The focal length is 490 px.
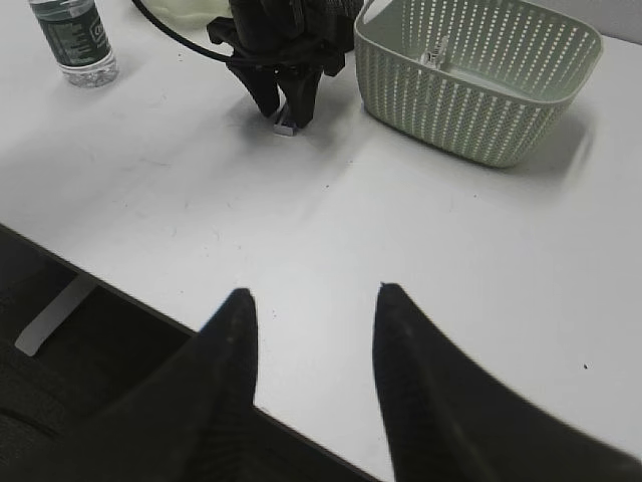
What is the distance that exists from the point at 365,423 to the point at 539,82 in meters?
0.380

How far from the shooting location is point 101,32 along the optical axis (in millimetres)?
508

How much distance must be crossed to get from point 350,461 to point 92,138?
14.96 inches

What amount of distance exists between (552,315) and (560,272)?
41mm

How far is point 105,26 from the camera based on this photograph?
60.2 centimetres

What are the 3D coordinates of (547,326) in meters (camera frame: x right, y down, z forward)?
(0.162, 0.076, 0.359)

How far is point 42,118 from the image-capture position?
0.503m

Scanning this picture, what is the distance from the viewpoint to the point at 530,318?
14.29 inches

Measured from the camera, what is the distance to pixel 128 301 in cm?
38.0

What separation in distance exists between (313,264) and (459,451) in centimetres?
33.4

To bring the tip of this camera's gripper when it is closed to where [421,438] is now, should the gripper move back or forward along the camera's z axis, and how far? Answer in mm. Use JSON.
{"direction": "back", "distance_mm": 41}

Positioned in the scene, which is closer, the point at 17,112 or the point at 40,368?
the point at 17,112

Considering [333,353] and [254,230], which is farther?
[254,230]

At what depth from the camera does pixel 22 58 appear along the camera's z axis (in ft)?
1.851

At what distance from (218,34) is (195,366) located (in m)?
0.409

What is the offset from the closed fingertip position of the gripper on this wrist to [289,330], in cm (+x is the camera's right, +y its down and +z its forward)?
(-2.4, 5.4, 23.8)

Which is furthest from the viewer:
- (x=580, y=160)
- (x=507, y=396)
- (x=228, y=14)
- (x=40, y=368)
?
(x=40, y=368)

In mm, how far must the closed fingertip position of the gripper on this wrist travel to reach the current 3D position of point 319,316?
249

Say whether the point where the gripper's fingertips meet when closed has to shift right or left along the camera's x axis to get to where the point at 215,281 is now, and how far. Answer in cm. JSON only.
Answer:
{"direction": "left", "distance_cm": 8.4}

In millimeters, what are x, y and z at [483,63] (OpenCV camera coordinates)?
(170, -169, 529)

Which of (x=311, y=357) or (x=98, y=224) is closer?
(x=311, y=357)

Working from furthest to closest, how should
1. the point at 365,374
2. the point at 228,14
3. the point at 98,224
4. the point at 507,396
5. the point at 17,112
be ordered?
the point at 228,14
the point at 17,112
the point at 98,224
the point at 365,374
the point at 507,396

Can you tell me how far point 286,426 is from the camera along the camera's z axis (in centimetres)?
31.9

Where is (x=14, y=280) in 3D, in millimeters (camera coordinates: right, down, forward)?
(-748, 141, 1201)

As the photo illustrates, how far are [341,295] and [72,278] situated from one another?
1036 millimetres

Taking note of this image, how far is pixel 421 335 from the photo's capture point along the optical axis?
0.305ft

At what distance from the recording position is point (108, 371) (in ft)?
3.515
